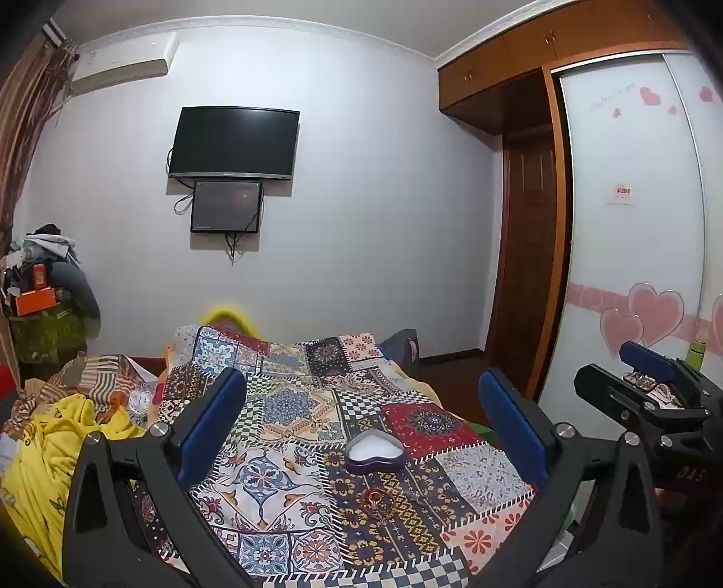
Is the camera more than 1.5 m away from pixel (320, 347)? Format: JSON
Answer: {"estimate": false}
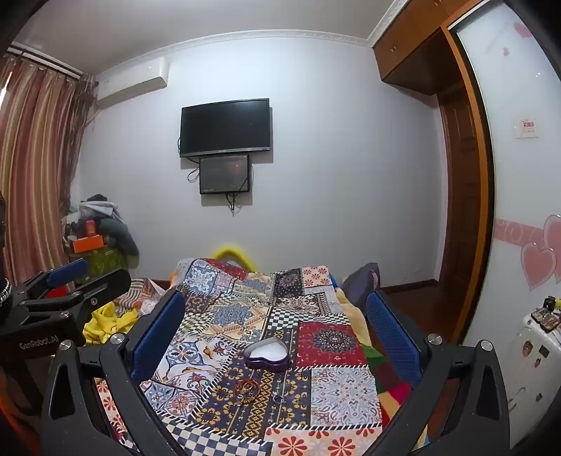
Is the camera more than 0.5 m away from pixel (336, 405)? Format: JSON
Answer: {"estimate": false}
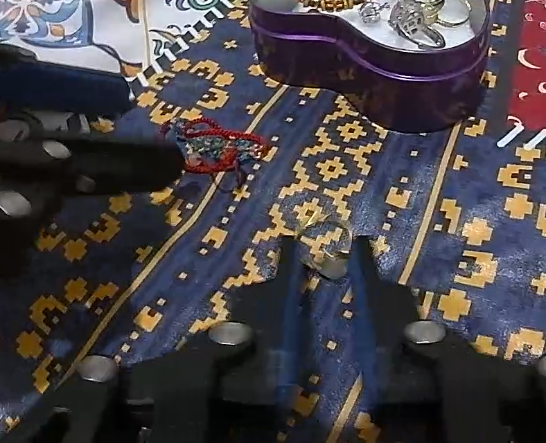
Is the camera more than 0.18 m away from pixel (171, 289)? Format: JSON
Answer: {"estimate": false}
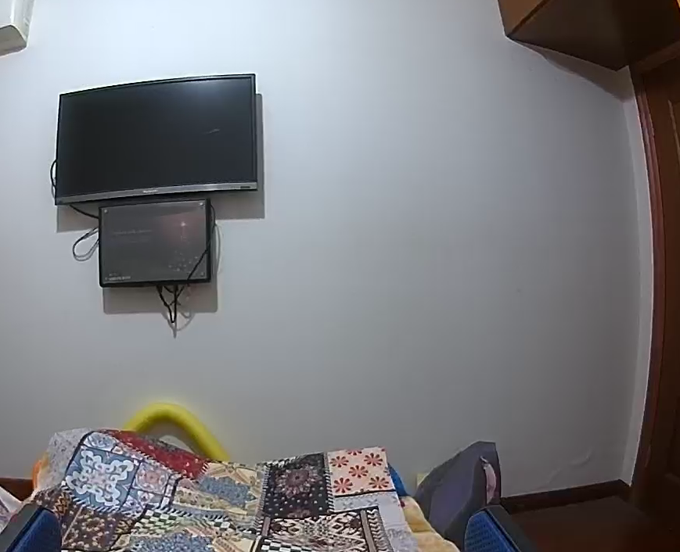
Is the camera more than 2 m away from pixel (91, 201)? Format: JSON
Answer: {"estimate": false}
